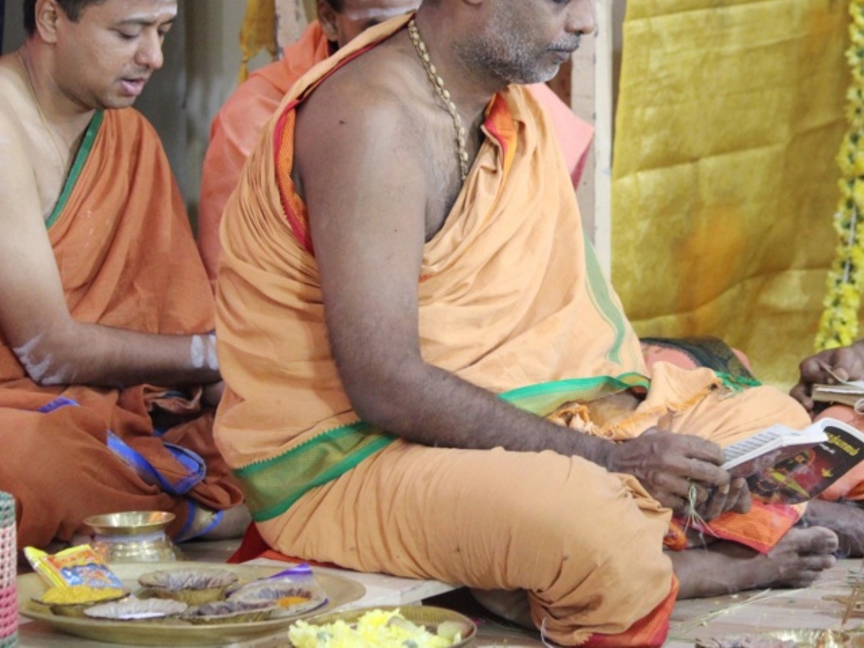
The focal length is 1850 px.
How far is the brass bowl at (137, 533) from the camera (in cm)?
389.5
